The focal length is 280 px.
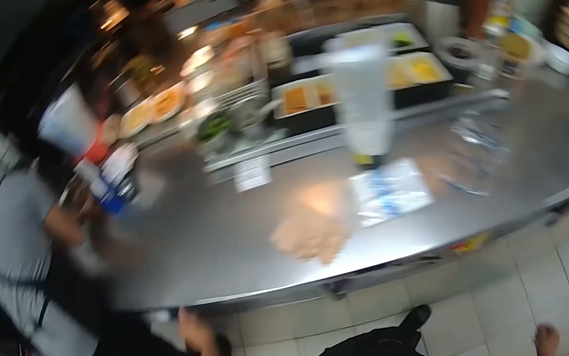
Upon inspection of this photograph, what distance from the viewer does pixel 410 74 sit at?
2.077ft

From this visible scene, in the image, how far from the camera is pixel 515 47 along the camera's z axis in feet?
1.85

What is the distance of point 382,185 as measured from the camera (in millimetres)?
602

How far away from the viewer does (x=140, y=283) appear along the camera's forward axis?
944 millimetres

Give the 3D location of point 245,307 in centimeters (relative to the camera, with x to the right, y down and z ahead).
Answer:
(-22.5, 65.4, 133.5)

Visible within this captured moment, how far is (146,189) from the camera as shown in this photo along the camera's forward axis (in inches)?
38.29

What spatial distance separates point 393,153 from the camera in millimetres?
631

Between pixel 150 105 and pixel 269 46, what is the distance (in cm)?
57.0

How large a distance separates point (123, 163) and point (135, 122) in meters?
0.17

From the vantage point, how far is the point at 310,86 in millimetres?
729

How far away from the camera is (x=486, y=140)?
0.59 metres

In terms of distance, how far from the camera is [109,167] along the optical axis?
3.111 feet

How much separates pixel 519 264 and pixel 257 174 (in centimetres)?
131.9

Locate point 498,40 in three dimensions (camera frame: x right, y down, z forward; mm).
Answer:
(634, -445, 606)

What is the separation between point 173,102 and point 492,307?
1.65m

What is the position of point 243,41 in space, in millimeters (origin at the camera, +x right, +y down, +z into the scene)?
(-137, -404, 769)
